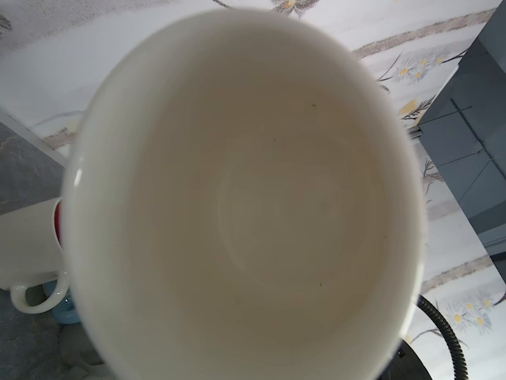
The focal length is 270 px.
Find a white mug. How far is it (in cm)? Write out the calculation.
Pixel: (18, 251)
Opposite edges: (15, 211), (26, 312)
Apparent size = √((26 - 15)² + (312 - 211)²) = 102 px
Real size ≈ 10.1 cm
Distance from the camera = focal length · real size / apparent size = 270 · 10.1 / 102 = 26.7 cm
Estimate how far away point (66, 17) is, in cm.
33.6
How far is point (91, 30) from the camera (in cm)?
35.9
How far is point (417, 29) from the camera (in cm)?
57.0
